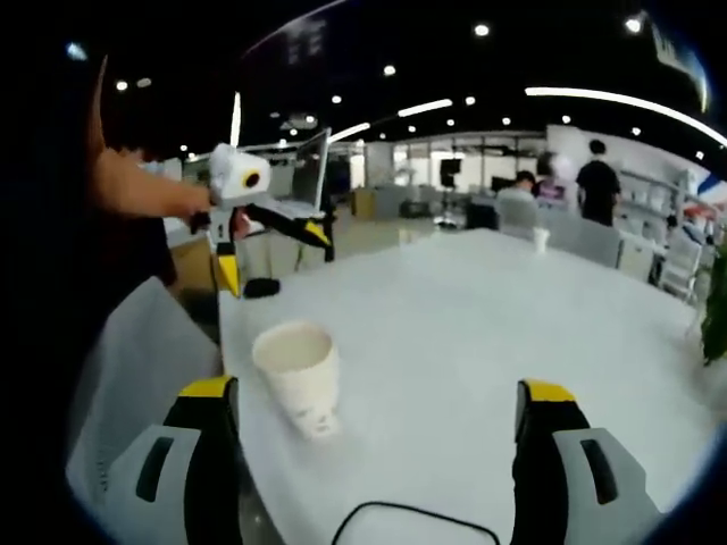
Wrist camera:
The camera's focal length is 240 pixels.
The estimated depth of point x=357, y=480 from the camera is 16.4 centimetres.
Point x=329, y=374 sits 18.2 centimetres from the camera.
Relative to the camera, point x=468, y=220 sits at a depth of 443.5 centimetres.
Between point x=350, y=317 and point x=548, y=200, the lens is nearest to point x=350, y=317.
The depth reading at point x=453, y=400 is 25.3 centimetres.
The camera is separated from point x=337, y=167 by 562.7 centimetres.
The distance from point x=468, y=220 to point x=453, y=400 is 469.5 centimetres.
